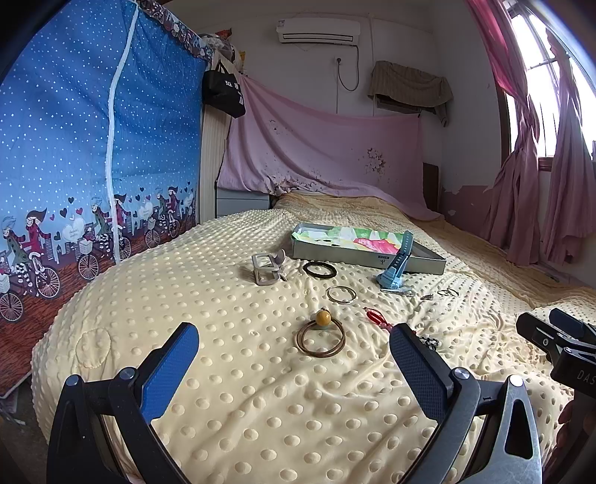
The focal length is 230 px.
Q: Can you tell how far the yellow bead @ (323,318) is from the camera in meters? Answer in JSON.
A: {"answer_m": 0.26}
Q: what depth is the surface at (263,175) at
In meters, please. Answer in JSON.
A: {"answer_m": 1.56}
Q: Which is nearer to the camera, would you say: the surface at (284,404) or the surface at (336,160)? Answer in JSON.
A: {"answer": "surface at (284,404)"}
